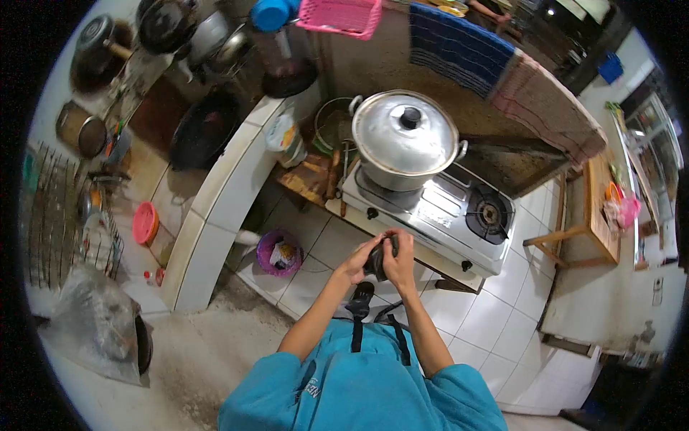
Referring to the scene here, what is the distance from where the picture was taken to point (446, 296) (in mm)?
1299

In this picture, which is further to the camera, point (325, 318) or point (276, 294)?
point (276, 294)

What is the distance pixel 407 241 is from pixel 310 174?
59.8 cm

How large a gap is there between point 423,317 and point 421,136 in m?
0.456

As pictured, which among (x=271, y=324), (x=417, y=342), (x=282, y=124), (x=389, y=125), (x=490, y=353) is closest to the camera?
(x=417, y=342)

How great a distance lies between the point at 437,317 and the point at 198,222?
1409 millimetres

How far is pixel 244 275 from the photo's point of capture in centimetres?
133.4

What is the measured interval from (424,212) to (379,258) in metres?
0.375

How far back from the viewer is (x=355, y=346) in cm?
44.6

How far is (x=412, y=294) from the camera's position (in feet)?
1.434

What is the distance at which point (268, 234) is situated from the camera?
1248 mm

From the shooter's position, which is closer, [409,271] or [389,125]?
[409,271]

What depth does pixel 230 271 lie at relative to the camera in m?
1.233

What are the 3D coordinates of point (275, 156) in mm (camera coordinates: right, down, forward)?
(-338, -258, 854)

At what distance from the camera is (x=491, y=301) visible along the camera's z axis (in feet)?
4.173

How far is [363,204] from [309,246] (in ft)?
2.350

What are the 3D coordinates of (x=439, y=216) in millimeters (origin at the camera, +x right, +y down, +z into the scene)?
(298, -6, 751)

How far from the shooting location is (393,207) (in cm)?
89.1

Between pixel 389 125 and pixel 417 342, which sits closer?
pixel 417 342

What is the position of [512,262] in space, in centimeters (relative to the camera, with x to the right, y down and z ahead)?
(118.4, 33.8, 133.7)

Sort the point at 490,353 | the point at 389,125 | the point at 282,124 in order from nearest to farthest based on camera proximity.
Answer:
the point at 389,125 → the point at 282,124 → the point at 490,353

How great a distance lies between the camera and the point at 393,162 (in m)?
0.573

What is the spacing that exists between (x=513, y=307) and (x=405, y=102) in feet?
5.307
